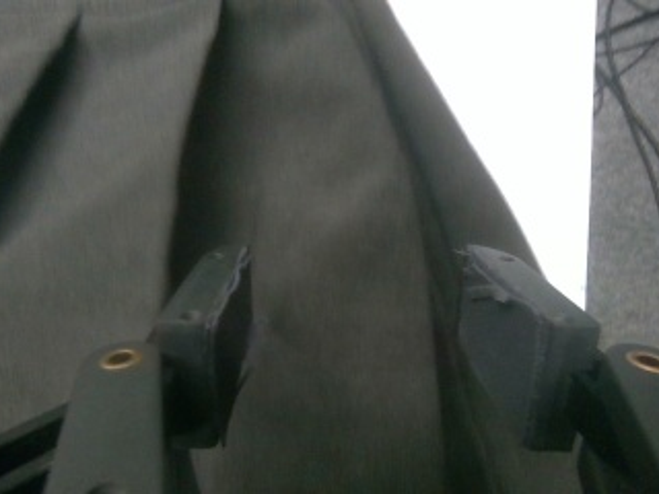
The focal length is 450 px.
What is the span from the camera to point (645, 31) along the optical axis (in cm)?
90.6

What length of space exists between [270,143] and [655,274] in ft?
2.840

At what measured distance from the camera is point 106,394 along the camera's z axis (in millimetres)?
59

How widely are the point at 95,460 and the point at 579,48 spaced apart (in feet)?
0.731

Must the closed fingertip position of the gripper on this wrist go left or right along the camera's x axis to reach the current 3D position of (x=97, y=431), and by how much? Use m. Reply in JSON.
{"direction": "left", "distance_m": 0.033}

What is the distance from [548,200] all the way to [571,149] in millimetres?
24

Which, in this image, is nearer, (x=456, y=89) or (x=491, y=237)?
(x=491, y=237)

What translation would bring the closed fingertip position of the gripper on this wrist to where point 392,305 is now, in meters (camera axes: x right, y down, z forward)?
(0.015, 0.012, 0.028)

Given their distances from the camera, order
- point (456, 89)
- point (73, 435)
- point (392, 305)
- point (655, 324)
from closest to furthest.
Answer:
point (73, 435) → point (392, 305) → point (456, 89) → point (655, 324)

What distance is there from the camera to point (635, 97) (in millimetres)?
877

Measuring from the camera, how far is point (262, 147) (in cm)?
17.0

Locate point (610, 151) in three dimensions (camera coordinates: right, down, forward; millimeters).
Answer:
(531, -181, 859)

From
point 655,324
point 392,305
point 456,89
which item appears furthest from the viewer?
point 655,324

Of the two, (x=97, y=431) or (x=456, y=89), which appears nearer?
(x=97, y=431)

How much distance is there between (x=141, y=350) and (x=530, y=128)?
17.3 cm

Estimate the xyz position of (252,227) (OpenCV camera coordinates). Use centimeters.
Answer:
(-2.8, -0.7, 16.0)

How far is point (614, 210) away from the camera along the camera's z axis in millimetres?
831

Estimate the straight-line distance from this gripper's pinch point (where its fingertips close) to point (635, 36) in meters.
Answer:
1.085

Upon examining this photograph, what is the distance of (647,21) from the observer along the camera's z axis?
35.83 inches

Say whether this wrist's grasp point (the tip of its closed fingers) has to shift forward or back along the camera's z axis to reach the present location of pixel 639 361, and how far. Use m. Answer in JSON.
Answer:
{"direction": "back", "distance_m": 0.045}

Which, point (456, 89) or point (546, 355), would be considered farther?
point (456, 89)

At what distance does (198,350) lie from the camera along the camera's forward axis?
0.071 metres

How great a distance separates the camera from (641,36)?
905mm

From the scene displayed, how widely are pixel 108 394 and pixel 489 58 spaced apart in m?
0.195

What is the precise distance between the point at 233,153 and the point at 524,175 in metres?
0.115

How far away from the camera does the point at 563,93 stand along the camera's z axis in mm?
187

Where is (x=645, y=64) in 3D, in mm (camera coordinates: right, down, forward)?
(618, -357, 890)
